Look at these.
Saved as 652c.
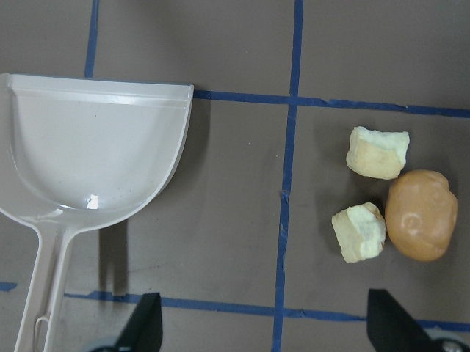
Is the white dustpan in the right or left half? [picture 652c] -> Left
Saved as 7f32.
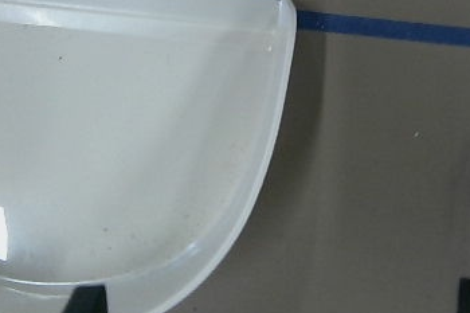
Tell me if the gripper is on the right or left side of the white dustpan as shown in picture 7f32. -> Right
